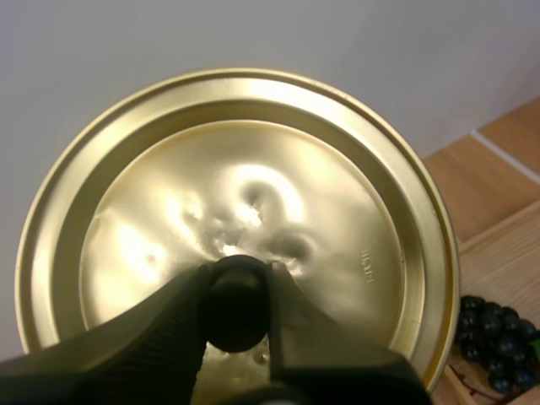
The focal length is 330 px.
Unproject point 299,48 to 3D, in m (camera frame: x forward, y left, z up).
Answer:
(0.285, -0.021, 0.134)

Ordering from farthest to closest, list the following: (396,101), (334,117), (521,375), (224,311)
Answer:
(396,101) → (521,375) → (334,117) → (224,311)

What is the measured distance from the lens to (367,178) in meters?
0.162

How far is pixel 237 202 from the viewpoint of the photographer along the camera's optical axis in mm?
160

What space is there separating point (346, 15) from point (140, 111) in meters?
0.217

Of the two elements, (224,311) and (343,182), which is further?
(343,182)

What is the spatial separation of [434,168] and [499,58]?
0.556 ft

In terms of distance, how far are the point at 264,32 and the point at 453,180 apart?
38.5 cm

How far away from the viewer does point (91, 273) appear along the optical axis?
6.15 inches

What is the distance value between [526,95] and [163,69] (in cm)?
59.8

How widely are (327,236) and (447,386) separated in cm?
30.8

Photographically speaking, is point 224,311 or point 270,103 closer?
point 224,311

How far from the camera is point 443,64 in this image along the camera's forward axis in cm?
39.3

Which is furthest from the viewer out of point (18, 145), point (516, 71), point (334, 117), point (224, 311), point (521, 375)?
point (516, 71)

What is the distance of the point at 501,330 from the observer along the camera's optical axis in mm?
325

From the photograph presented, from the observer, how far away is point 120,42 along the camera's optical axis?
0.215 m

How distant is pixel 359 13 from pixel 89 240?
280 millimetres

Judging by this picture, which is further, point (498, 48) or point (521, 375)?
point (498, 48)

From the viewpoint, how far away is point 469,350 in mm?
339

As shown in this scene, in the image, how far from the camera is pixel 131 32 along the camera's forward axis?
0.214 metres

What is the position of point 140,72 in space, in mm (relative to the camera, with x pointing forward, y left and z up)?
(235, 98, 93)

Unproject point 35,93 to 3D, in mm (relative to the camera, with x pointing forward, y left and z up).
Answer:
(211, 157, 71)

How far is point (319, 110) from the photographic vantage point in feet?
0.510
